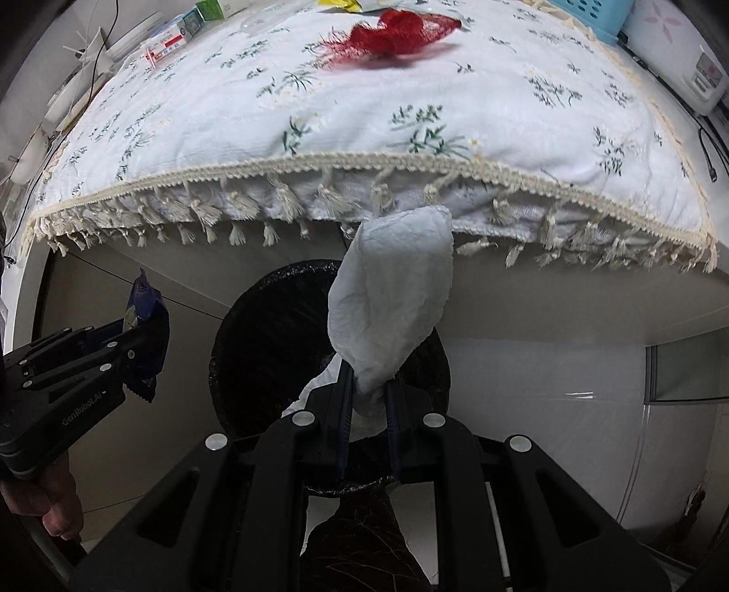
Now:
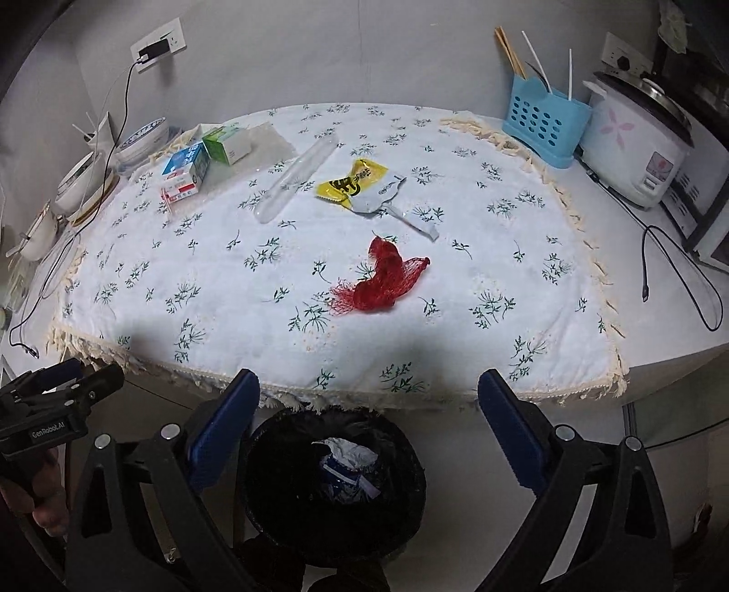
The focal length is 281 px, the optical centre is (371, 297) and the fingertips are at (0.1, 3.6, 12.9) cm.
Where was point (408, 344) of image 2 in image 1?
[435, 90]
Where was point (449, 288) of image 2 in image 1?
[491, 62]
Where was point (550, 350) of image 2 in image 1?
[641, 155]
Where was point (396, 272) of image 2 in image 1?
[412, 20]
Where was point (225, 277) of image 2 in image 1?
[195, 82]
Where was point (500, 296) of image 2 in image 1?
[561, 85]
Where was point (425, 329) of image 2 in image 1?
[459, 80]
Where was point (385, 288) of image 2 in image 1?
[397, 29]
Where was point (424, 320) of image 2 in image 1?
[457, 75]
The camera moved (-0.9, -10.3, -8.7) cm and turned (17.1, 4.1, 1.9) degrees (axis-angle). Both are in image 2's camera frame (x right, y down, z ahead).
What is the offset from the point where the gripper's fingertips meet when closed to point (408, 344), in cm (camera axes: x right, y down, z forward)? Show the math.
Same point in image 1: (435, 90)
Lens distortion: too large to triangulate
Estimated depth ≈ 22.3 cm
Right of the camera = (x - centre x) · depth / focal length = (408 - 371) · 22.3 / 281 = 2.9 cm
Down from the camera = (y - centre y) · depth / focal length = (344 - 297) · 22.3 / 281 = 3.7 cm
Offset = (right, down, depth) - fingertips = (2.9, 3.7, 22.3) - (0.1, 3.6, 12.9) = (2.8, 0.1, 9.4) cm
Would closing now pinch that exact spot? no
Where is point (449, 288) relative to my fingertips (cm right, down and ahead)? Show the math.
Same point in image 1: (491, 62)
Lens distortion: too large to triangulate
Estimated depth ≈ 25.2 cm
Right of the camera ≈ 7.2 cm
Down from the camera ≈ -0.8 cm
Offset = (right, down, depth) - fingertips = (7.2, -0.8, 25.2) - (0.1, 3.6, 12.9) = (7.1, -4.4, 12.3) cm
Would closing now pinch that exact spot? no
